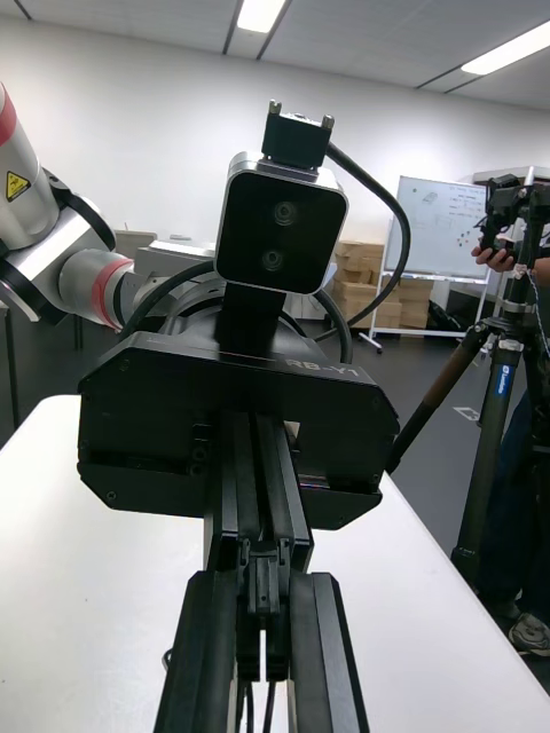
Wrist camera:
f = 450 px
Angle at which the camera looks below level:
17 degrees
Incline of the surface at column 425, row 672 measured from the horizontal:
0 degrees
